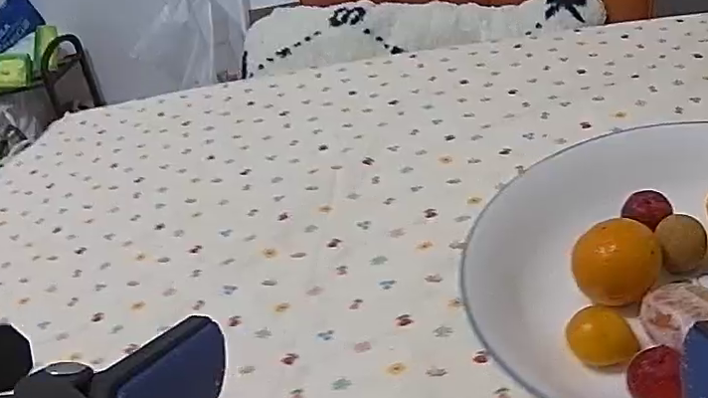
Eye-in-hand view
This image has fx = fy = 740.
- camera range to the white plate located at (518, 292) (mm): 313
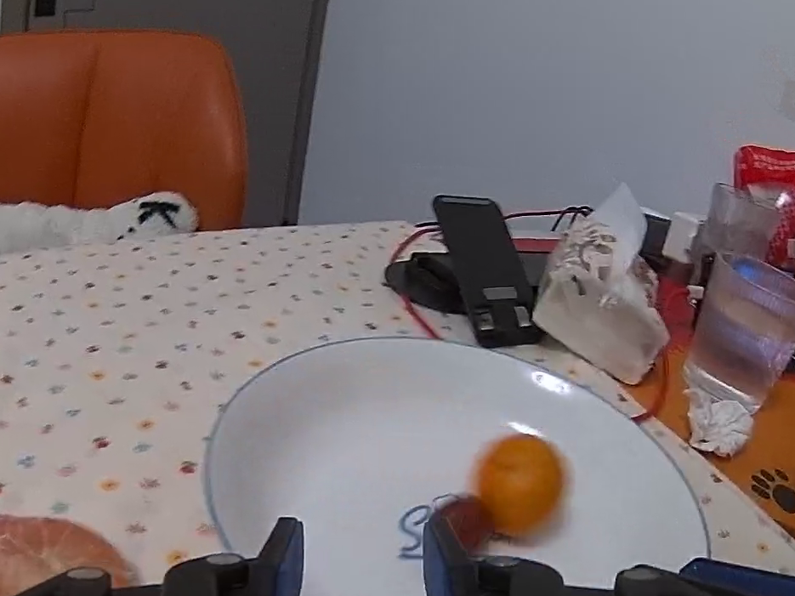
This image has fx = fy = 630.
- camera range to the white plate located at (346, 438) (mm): 289
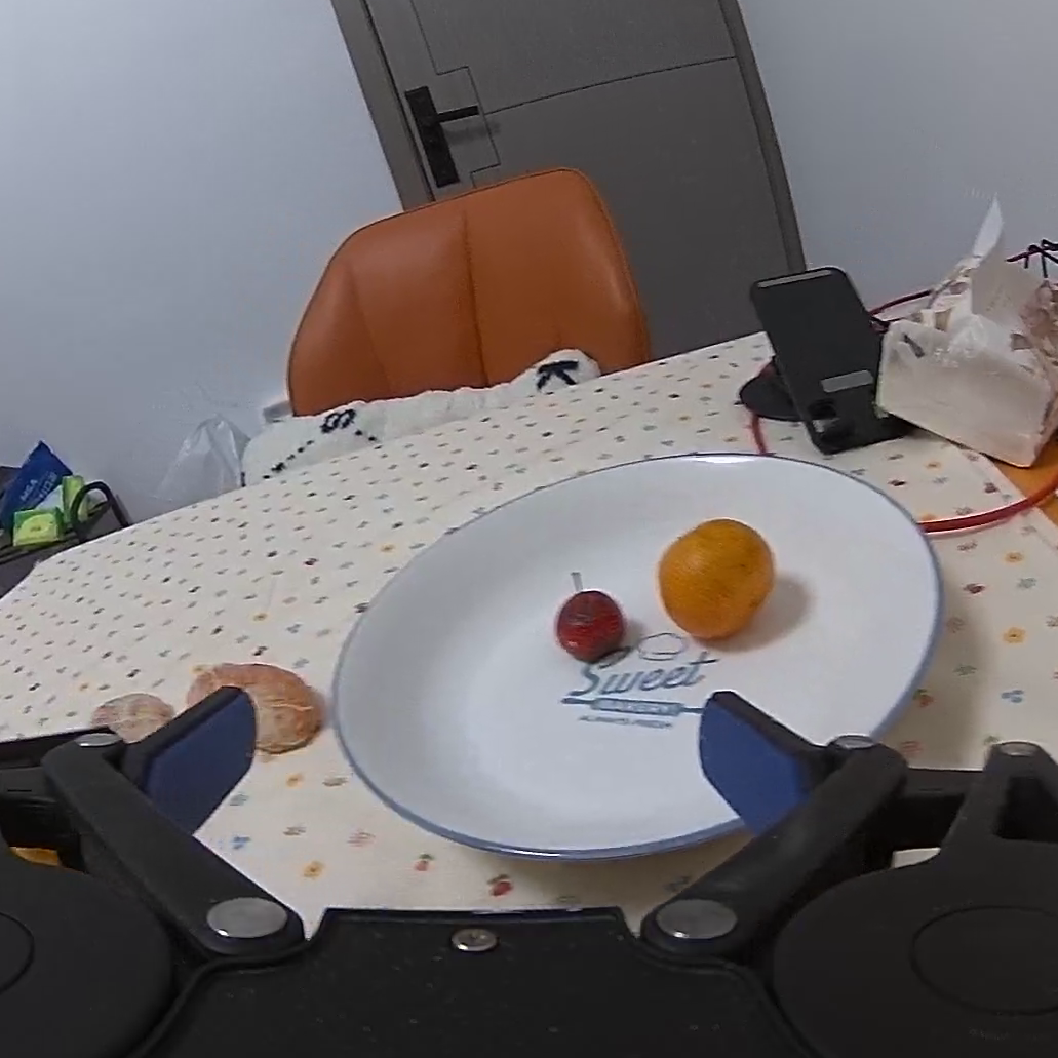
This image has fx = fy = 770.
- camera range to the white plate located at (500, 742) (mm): 254
